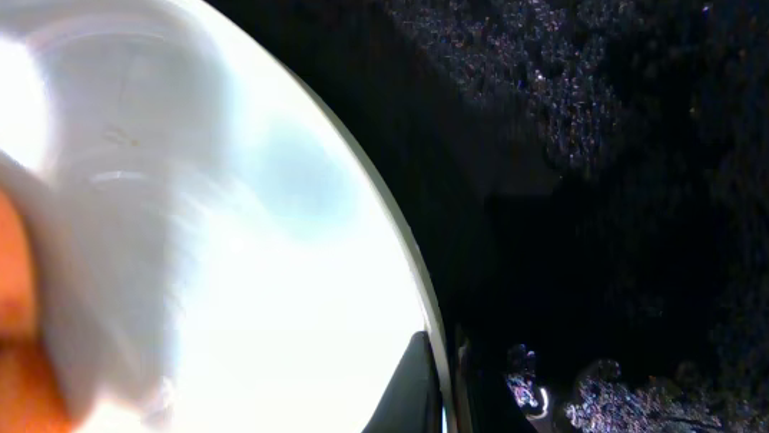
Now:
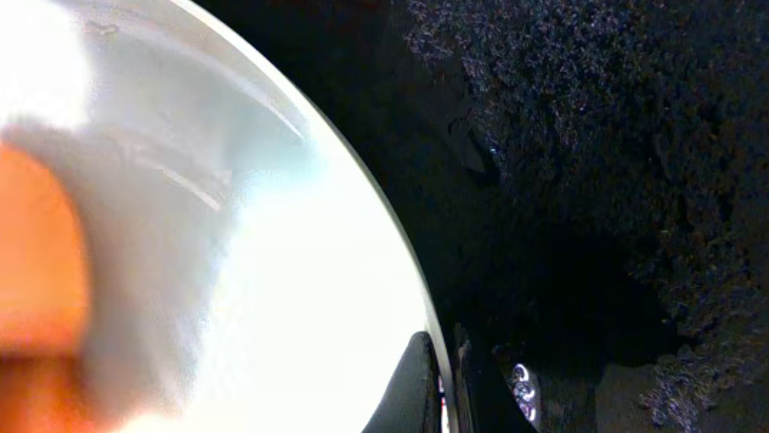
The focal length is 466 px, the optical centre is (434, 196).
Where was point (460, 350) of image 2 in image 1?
on the gripper
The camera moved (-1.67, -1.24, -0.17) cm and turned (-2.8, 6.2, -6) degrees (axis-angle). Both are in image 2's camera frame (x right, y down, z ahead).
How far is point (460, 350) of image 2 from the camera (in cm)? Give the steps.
In image 1: it moves with the camera, so can't triangulate
Depth by eye ≈ 8.2 cm
